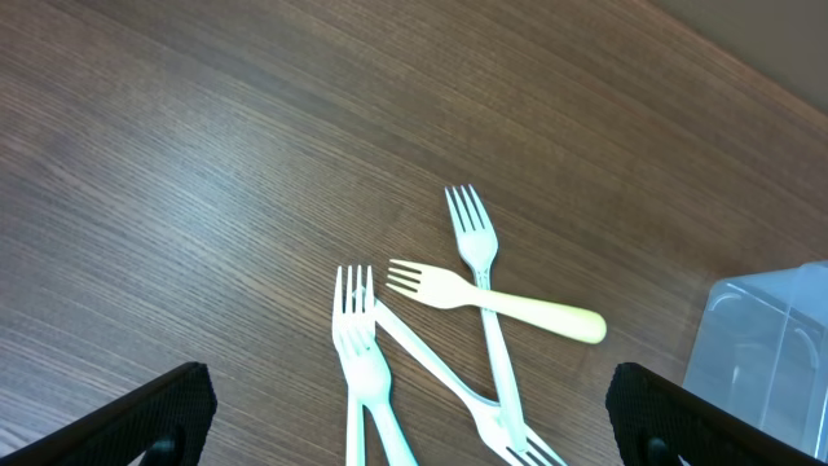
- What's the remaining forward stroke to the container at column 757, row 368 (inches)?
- Approx. 6.5 inches.
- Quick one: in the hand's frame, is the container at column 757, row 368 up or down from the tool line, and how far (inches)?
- Shift 6.1 inches down.
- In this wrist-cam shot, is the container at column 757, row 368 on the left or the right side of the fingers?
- Hmm, right.
